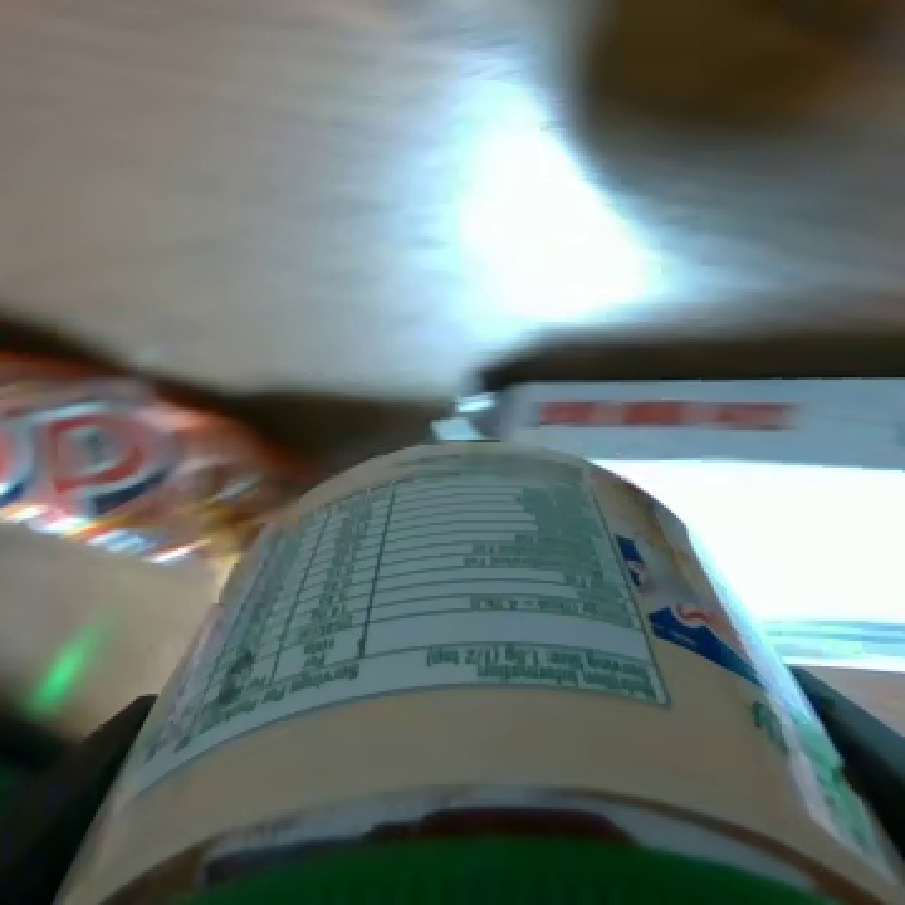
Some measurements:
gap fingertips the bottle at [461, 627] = 4 cm
